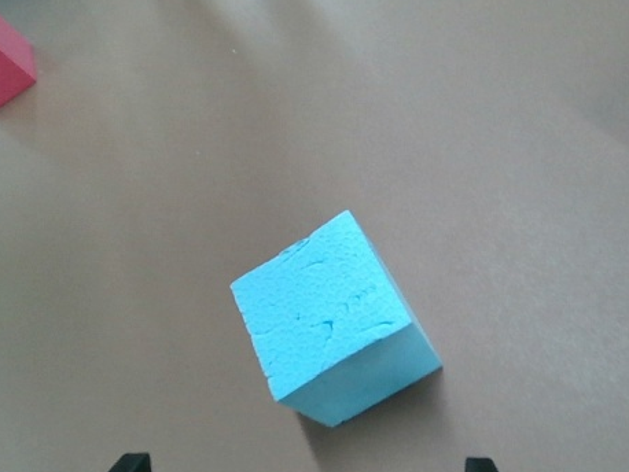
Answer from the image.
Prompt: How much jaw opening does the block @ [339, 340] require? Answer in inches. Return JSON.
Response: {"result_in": 2.4}

